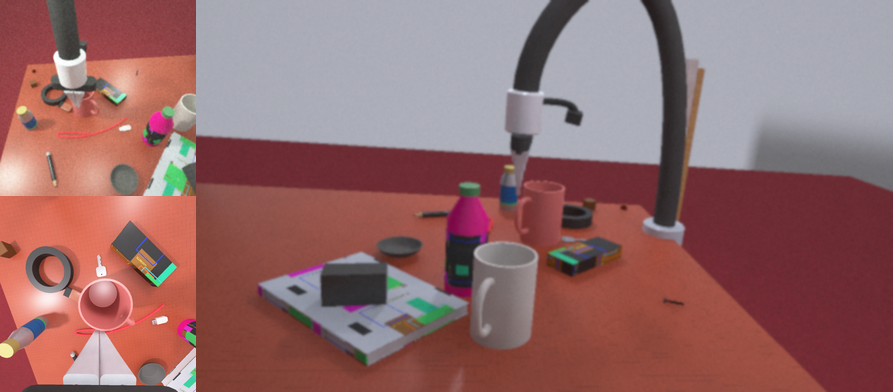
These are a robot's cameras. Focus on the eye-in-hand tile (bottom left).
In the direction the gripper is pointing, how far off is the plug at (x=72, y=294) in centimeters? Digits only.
7
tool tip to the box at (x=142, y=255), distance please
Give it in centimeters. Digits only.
18
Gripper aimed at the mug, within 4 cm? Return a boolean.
true
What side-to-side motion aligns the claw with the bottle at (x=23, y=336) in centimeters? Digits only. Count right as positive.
-15
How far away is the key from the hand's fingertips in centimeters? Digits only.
14
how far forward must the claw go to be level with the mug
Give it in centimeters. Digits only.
8
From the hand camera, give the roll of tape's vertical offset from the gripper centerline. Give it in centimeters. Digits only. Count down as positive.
-11
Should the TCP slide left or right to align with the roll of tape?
left
